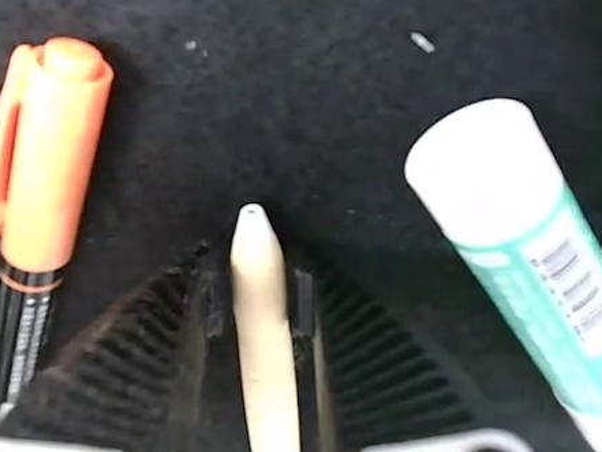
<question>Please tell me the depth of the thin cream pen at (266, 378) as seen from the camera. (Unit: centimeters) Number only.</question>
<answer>13.0</answer>
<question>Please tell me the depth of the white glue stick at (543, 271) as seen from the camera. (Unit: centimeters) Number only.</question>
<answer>9.1</answer>
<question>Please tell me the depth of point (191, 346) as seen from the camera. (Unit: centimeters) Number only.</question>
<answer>10.7</answer>
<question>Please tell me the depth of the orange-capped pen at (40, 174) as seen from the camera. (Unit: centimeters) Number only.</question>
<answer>9.6</answer>
